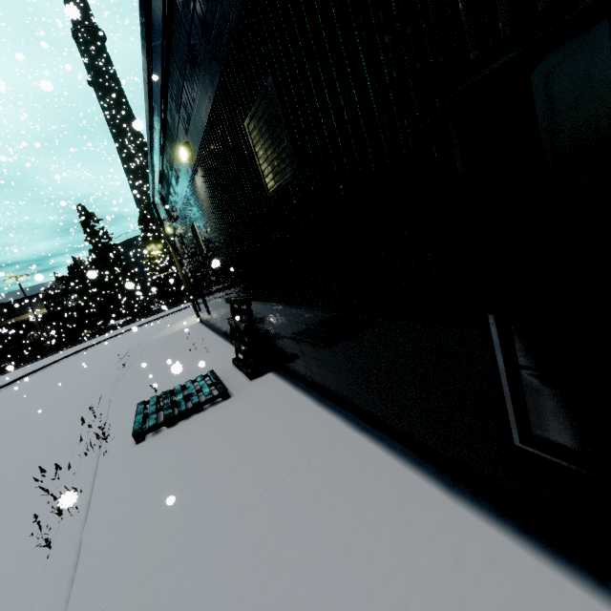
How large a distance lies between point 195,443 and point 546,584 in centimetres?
478

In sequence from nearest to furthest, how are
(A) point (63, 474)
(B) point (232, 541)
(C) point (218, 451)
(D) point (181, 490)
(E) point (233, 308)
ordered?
(B) point (232, 541) < (D) point (181, 490) < (C) point (218, 451) < (A) point (63, 474) < (E) point (233, 308)

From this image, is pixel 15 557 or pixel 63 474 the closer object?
pixel 15 557

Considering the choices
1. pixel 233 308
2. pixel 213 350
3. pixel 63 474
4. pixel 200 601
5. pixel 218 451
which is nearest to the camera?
pixel 200 601

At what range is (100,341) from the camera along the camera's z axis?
29.2 m

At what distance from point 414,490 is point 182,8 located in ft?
24.8

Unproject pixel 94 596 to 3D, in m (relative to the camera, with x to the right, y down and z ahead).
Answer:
(-2.09, 2.87, 3.01)

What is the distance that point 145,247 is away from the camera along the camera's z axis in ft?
165

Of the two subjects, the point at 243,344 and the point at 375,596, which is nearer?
the point at 375,596

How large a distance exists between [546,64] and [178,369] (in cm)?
518

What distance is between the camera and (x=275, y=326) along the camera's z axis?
6.37 m

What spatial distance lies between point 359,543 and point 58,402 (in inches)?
559

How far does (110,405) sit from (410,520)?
906 cm

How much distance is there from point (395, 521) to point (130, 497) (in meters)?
3.77

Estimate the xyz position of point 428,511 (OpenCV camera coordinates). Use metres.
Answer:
(1.12, 1.87, 2.78)

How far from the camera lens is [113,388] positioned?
10.6 metres

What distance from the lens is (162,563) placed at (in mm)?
3143

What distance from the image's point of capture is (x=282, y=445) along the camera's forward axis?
14.5 ft

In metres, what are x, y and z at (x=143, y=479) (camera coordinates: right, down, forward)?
(-2.49, 2.68, 4.70)

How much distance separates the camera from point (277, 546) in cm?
292

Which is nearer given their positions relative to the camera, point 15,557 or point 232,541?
point 232,541

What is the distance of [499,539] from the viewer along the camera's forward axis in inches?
93.7

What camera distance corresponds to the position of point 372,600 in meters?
2.26
